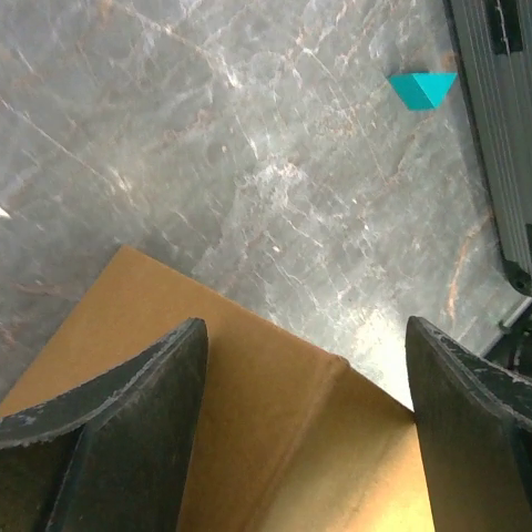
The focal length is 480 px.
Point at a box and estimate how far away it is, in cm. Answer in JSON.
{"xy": [307, 464], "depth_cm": 12.0}
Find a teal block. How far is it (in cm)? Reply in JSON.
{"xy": [421, 88], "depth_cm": 33.8}
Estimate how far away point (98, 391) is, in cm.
8.9
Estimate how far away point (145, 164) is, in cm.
26.2
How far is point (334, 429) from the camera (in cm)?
12.3
